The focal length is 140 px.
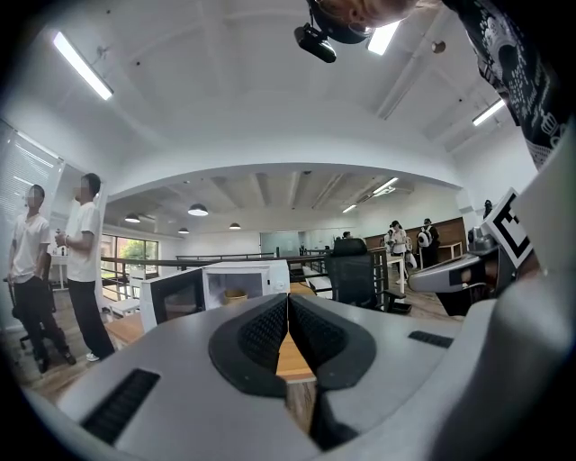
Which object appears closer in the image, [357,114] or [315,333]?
[315,333]

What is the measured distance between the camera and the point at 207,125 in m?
1.616

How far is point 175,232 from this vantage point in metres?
4.711

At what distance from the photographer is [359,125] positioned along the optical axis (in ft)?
5.705

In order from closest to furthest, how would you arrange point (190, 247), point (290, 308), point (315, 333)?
point (315, 333)
point (290, 308)
point (190, 247)

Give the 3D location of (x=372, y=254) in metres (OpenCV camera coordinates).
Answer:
(0.843, 0.266, 1.205)

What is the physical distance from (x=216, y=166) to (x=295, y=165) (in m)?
1.011

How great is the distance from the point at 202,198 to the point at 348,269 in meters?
5.408

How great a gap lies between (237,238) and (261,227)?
103.8 centimetres

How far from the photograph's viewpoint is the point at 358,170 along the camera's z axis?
69.91 inches

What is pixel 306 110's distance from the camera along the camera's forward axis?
5.520 feet

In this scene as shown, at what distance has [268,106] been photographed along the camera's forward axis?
1.660 m

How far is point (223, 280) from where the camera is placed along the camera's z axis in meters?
0.775

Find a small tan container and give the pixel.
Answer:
(236, 293)

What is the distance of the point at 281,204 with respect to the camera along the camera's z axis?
5370 millimetres

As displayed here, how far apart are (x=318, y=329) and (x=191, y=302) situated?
1.970 feet

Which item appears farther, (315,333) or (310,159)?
(310,159)

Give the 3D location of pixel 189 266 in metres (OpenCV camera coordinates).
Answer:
(-1.132, 0.446, 1.338)
